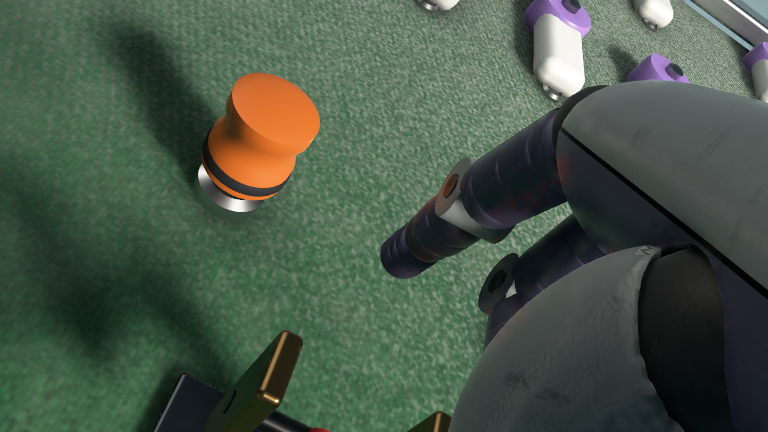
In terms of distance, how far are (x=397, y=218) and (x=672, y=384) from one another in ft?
1.423

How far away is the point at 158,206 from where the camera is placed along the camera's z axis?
0.410m

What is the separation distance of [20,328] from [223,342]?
3.92 inches

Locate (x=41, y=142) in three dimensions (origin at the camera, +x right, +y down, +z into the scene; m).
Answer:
(-0.194, -0.042, 0.395)

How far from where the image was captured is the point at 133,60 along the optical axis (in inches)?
18.37

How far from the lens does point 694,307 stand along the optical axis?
0.076m

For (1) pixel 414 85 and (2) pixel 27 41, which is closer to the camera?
(2) pixel 27 41

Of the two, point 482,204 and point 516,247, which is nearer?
point 482,204

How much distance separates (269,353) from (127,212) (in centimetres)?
18.8

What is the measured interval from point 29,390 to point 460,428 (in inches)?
11.18

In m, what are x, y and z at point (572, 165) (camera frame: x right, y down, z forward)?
(0.031, -0.008, 0.115)

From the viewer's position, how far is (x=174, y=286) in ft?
1.263

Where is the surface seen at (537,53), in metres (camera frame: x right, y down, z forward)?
(0.165, -0.174, 0.747)

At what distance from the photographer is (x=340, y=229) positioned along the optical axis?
47.4 cm

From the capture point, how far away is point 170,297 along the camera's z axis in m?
0.380

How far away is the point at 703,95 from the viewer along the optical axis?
0.337 ft

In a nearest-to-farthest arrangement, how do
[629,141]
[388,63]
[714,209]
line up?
[714,209] → [629,141] → [388,63]

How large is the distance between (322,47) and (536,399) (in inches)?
20.86

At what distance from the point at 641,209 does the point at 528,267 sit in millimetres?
78

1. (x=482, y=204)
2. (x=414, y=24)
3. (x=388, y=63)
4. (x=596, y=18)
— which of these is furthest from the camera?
(x=596, y=18)

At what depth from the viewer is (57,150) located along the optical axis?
397 millimetres

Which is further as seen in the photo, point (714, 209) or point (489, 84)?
point (489, 84)

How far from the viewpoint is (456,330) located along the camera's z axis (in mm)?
474
